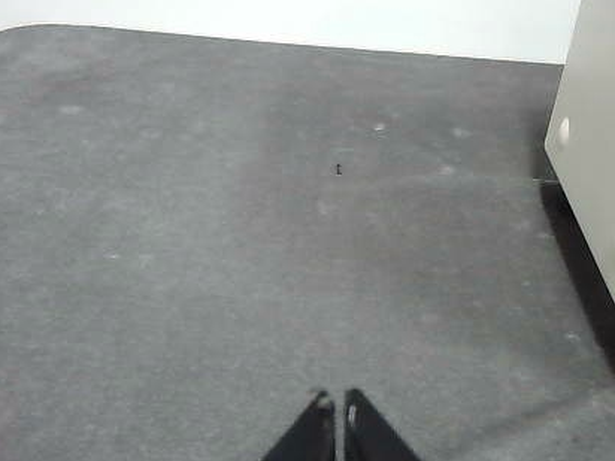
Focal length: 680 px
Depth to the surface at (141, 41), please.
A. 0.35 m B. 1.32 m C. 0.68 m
C.

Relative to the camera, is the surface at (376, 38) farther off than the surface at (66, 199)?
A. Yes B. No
A.

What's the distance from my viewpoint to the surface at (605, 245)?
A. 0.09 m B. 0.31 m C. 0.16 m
B.

